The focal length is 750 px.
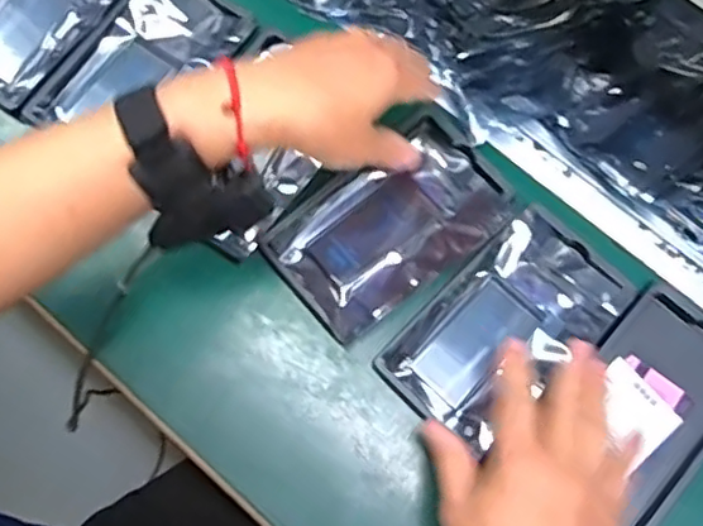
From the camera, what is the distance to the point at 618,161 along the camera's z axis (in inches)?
19.96

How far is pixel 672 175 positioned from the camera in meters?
0.497

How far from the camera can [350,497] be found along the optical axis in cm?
47.2

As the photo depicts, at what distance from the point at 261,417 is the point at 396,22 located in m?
0.300

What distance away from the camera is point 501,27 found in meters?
0.522

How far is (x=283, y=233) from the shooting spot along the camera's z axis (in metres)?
0.507

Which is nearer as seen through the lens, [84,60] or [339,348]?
[339,348]

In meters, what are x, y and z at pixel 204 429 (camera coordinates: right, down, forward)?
(-0.097, 0.109, 0.491)

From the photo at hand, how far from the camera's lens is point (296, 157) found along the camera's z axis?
523 millimetres

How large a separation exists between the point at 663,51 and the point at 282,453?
14.92 inches

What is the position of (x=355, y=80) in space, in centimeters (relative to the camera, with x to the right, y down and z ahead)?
(0.2, -9.9, 40.6)

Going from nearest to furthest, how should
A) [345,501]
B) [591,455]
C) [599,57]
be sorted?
[591,455] → [345,501] → [599,57]

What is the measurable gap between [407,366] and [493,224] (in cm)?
11.1

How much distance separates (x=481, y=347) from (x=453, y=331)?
2.1 cm

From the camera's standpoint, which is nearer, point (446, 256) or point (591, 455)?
point (591, 455)

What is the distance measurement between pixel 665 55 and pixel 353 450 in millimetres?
345

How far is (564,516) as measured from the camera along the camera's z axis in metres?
0.376

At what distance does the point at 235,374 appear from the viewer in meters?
0.495

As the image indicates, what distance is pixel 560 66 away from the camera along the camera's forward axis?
1.692 feet

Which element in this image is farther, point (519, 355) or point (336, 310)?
point (336, 310)

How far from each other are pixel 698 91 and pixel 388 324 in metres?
0.264

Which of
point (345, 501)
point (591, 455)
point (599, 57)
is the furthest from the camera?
point (599, 57)

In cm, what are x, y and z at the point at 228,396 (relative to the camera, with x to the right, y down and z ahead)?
(-8.1, 8.8, 49.3)
